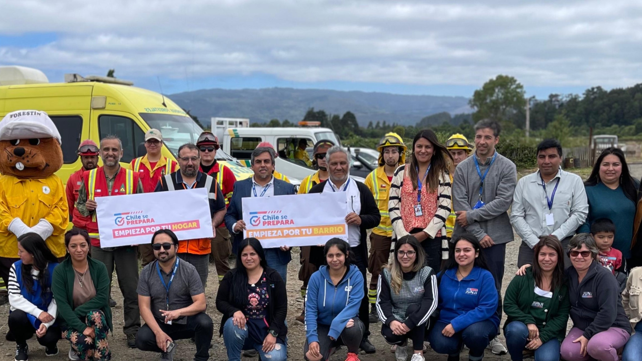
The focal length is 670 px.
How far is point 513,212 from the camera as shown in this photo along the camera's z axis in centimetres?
610

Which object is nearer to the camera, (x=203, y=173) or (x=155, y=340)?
(x=155, y=340)

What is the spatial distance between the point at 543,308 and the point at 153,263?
3.26 meters

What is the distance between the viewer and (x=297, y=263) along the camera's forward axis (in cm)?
1065

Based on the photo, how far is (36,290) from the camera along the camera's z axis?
18.3ft

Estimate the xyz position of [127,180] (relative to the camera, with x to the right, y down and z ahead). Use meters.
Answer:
(-1.88, 0.00, 6.39)

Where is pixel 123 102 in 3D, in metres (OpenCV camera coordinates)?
(-2.94, -1.16, 9.78)

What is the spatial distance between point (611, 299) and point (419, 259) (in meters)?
1.50

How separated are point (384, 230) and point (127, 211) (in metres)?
2.48

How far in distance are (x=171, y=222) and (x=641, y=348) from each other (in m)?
4.11

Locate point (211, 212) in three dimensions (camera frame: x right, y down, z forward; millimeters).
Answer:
(-1094, 322, 6577)

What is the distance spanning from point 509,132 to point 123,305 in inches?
1739

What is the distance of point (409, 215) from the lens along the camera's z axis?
612cm

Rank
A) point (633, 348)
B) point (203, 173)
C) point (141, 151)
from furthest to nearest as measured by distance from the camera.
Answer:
point (141, 151)
point (203, 173)
point (633, 348)

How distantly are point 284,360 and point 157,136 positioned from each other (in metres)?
2.95

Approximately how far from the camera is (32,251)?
557 cm

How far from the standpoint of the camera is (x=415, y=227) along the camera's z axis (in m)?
6.09

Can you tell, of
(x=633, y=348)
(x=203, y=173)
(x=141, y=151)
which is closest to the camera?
(x=633, y=348)

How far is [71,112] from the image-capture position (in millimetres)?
9911

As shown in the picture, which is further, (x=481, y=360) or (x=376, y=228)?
(x=376, y=228)

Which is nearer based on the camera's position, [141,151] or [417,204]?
[417,204]

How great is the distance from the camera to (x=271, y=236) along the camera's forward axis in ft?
20.3

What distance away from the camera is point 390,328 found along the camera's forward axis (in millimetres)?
5599
